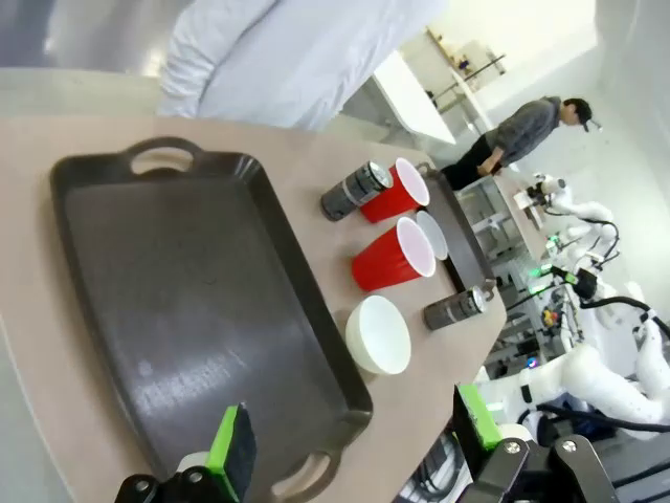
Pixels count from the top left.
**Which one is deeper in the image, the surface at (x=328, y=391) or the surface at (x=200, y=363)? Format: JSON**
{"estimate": "surface at (x=328, y=391)"}

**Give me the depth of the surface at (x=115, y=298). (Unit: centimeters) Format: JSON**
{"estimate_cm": 31.2}

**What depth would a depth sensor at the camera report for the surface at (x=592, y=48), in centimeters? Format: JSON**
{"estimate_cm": 310.3}

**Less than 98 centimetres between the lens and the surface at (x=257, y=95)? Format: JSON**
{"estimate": true}

